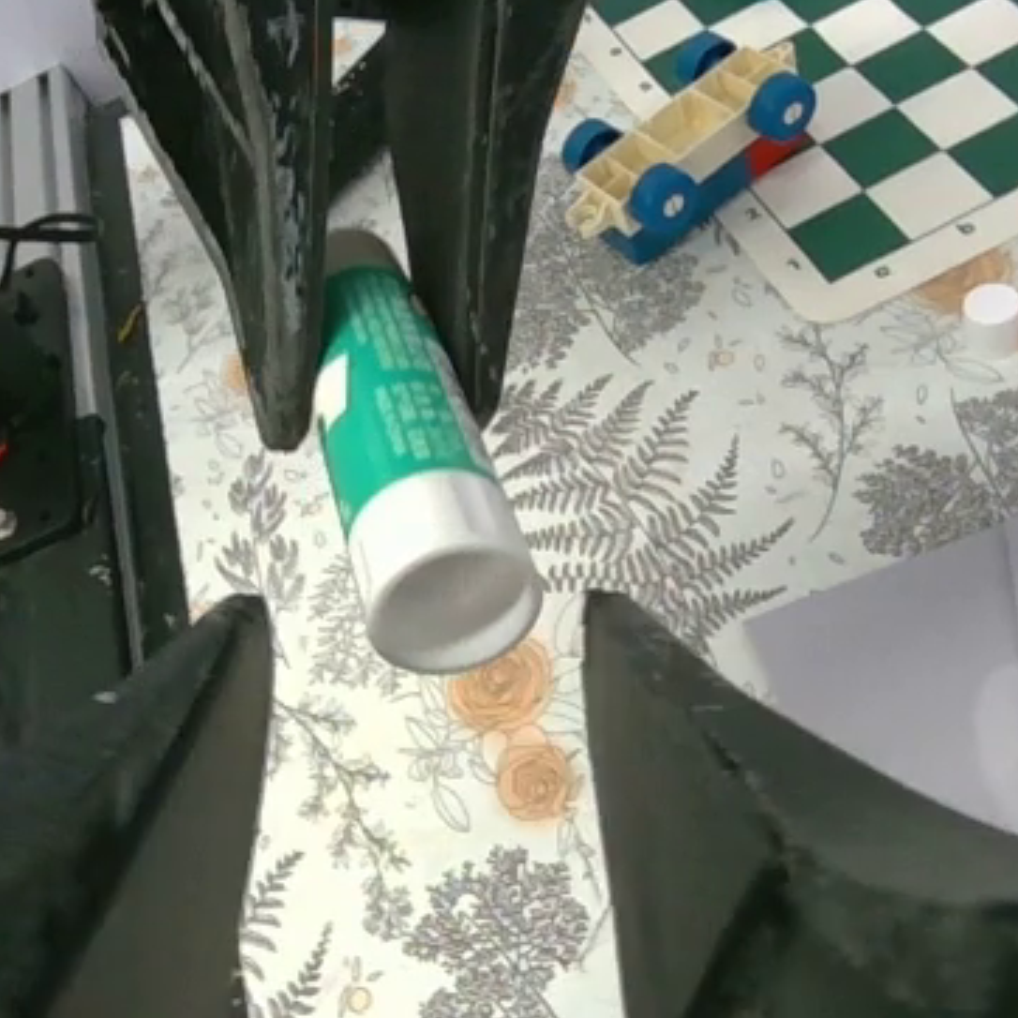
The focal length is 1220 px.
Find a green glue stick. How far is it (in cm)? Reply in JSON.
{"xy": [440, 555], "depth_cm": 12.3}
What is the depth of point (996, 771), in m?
0.362
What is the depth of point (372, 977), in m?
0.392
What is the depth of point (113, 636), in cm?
50.8
